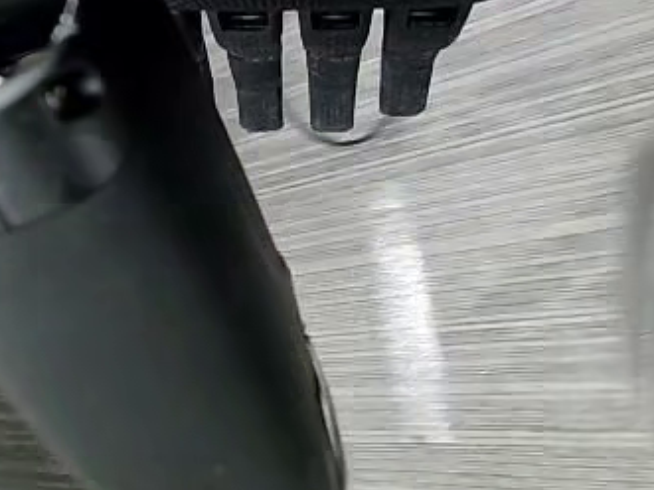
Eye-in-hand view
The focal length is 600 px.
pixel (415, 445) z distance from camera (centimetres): 69
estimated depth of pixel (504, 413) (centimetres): 64
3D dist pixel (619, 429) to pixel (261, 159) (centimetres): 48
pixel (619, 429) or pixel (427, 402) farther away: pixel (427, 402)
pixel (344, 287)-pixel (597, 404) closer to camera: pixel (597, 404)
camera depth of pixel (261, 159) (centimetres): 75
